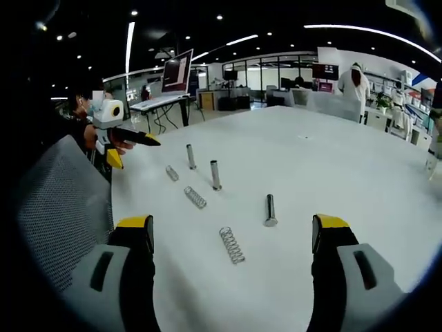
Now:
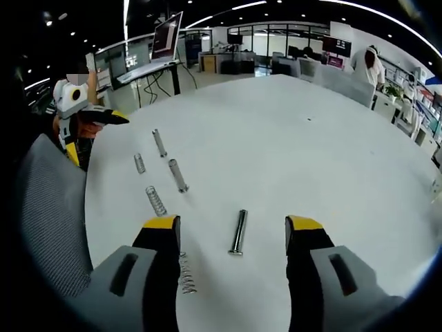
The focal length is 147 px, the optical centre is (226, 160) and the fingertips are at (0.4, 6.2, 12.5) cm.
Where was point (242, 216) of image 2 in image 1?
[269, 198]
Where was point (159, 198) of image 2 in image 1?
[198, 195]
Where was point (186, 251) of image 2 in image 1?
[229, 228]
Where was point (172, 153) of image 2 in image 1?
[200, 166]
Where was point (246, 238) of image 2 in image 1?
[276, 211]
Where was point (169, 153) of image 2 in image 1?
[198, 166]
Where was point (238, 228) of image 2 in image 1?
[268, 205]
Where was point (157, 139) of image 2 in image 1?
[189, 153]
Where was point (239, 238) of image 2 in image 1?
[271, 211]
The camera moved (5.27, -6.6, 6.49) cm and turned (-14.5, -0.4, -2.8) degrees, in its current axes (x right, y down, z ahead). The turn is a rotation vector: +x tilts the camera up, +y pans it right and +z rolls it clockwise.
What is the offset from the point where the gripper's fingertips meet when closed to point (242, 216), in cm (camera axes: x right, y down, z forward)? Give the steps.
In image 1: (269, 198)
Lens distortion: small
Corrected for the turn = (269, 198) rotated by (14.5, 0.4, 2.8) degrees = (268, 162)
Shift in y = 162 − 216 = -54 px
Pixels from centre = 162 − 160 = 2 px
Depth = (focal length × move down − pixels from centre × move ahead) / shift = (147 × (-6.6) − 2 × 6.49) / (-54) = (-970.2 − 12.98) / (-54) = -983.18 / (-54) = 18.2 cm
Right of the camera ≈ 2.0 cm
Down from the camera ≈ 7.3 cm
Offset = (right, down, depth) − fingertips = (2.0, 7.3, 18.2) − (0.4, 6.2, 12.5) = (1.6, 1.1, 5.7) cm
Between the fingers? no
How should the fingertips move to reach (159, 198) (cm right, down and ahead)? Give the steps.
In image 1: (198, 195)
Lens distortion: too large to triangulate
Depth by eye ≈ 20.8 cm
Right of the camera ≈ -10.7 cm
Down from the camera ≈ 6.0 cm
Offset = (right, down, depth) − fingertips = (-10.7, 6.0, 20.8) − (0.4, 6.2, 12.5) = (-11.1, -0.2, 8.3) cm
Between the fingers? no
